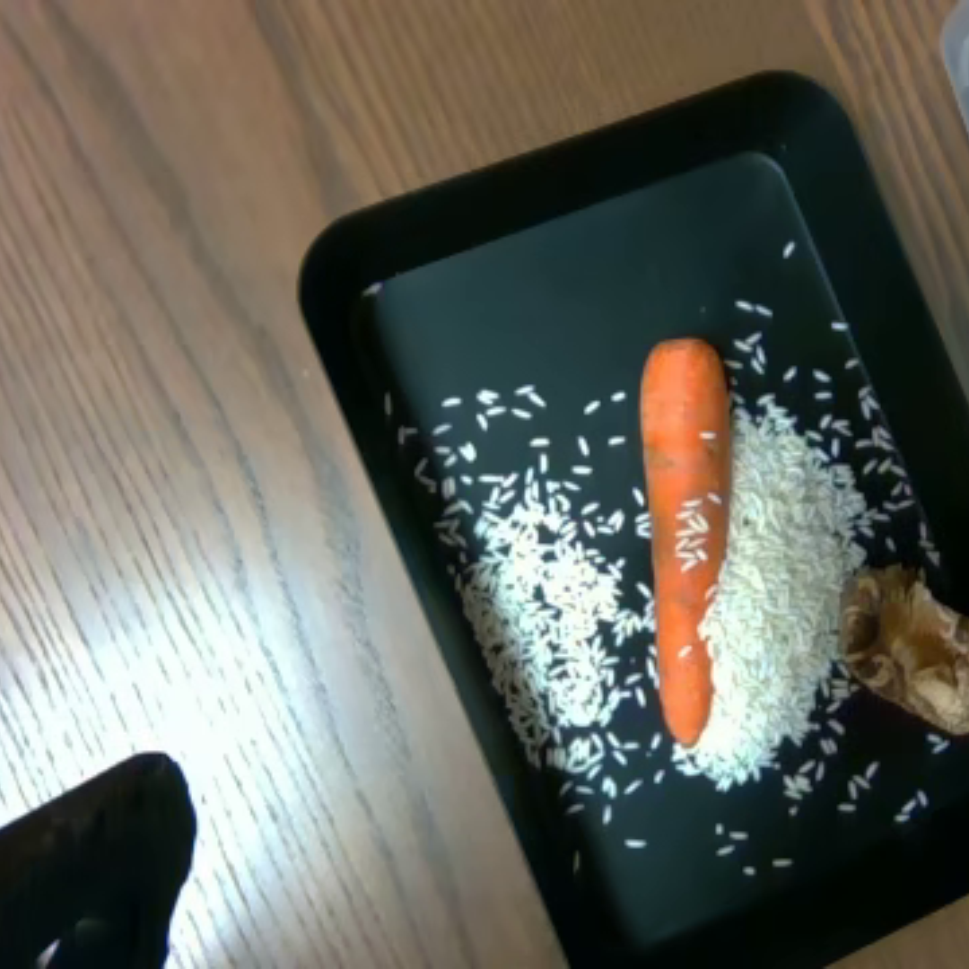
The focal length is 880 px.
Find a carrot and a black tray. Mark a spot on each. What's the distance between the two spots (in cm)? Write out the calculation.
Carrot: pixel (687, 402), depth ≈ 29.0 cm
Black tray: pixel (590, 251), depth ≈ 31.3 cm
Offset across the image ≈ 6.5 cm
Depth offset = 31.3 - 29.0 = 2.3 cm
Straight-line distance = √(offset across the image² + depth offset²) = √(6.5² + 2.3²) = 6.9 cm
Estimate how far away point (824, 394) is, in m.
0.32
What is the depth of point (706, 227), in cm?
31.9
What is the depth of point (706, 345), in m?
0.30
